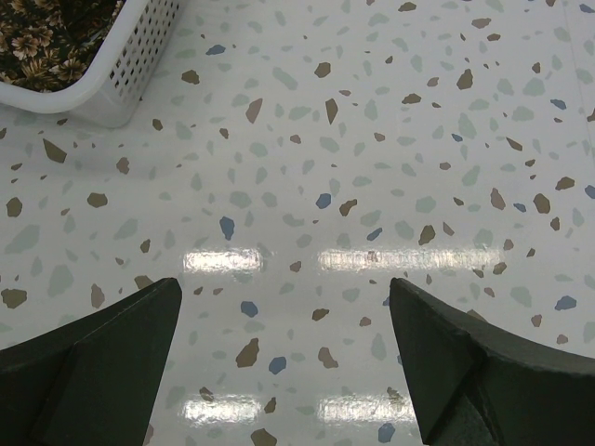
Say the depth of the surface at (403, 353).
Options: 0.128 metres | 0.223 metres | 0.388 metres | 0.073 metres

0.128 metres

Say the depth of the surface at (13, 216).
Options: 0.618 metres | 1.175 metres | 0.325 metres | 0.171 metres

0.325 metres

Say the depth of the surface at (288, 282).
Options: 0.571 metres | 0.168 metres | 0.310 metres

0.310 metres

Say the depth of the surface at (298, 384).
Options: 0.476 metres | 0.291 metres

0.291 metres

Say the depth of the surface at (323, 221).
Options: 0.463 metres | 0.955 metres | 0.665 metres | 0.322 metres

0.322 metres

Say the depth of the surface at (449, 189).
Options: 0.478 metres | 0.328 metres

0.328 metres

